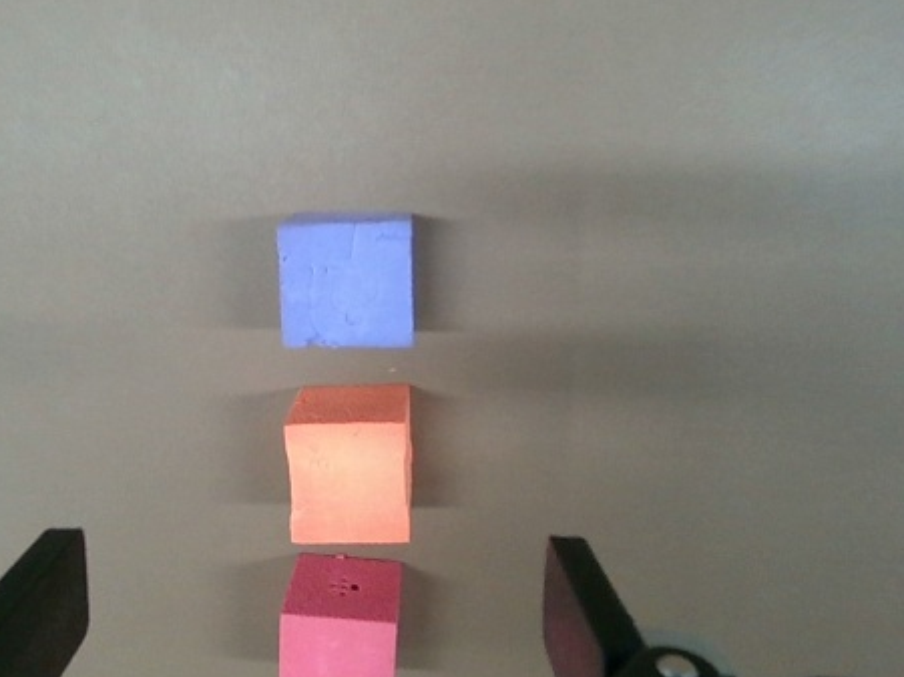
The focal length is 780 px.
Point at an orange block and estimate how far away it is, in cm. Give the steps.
Position in the image: (348, 442)
Opposite edges: (348, 386), (348, 541)
Apparent size = 541 - 386 = 155 px
Actual size: about 8.0 cm
Distance from the camera = focal length * actual size / apparent size = 780 * 8.0 / 155 = 40.3 cm
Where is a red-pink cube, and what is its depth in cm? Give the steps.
Position in the image: (340, 619)
Opposite edges: (279, 635), (395, 641)
Apparent size = sqrt((395 - 279)^2 + (641 - 635)^2) = 116 px
Actual size: about 6.0 cm
Distance from the camera = focal length * actual size / apparent size = 780 * 6.0 / 116 = 40.3 cm
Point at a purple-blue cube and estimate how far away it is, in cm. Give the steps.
Position in the image: (344, 262)
Opposite edges: (280, 280), (412, 280)
Apparent size = 412 - 280 = 132 px
Actual size: about 6.1 cm
Distance from the camera = focal length * actual size / apparent size = 780 * 6.1 / 132 = 36.0 cm
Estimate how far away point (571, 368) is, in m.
0.421
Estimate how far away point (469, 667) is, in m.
0.457
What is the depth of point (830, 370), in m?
0.411
